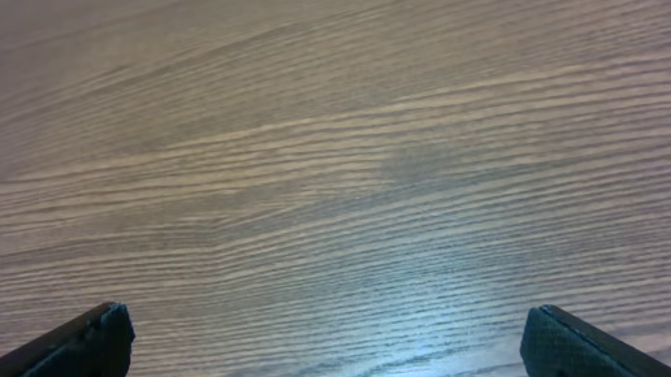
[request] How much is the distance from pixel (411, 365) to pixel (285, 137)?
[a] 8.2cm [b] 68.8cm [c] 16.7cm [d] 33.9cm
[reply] c
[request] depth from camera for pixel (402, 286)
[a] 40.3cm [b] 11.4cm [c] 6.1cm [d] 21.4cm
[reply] d
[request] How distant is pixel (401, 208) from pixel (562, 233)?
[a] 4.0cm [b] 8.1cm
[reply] b
